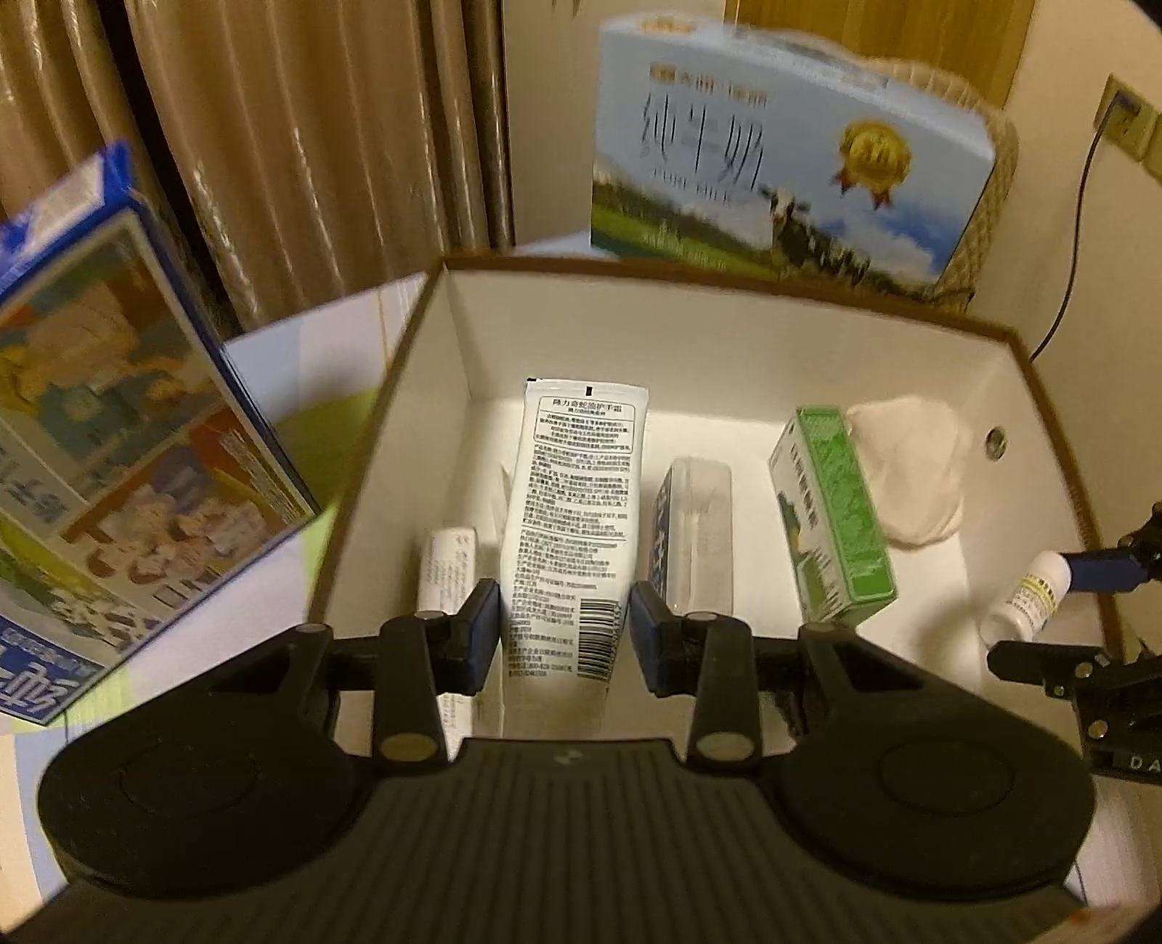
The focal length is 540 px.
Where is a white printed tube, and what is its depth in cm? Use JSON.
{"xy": [571, 529], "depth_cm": 16.6}
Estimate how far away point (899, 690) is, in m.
0.068
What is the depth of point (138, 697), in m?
0.230
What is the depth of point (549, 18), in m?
0.656
